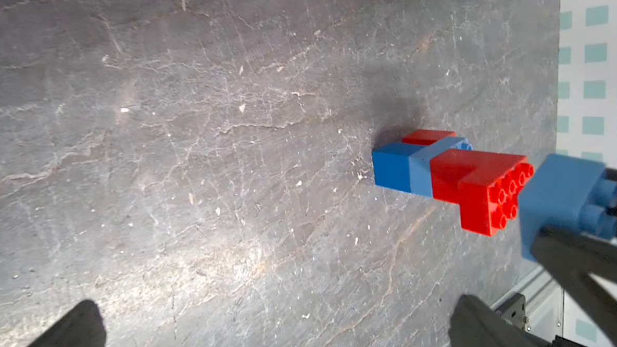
[INFO] the blue brick at [563, 200] lateral side relative to the gripper: right
[INFO] remaining gripper advance to the blue brick at [563, 200]: 0.046 m
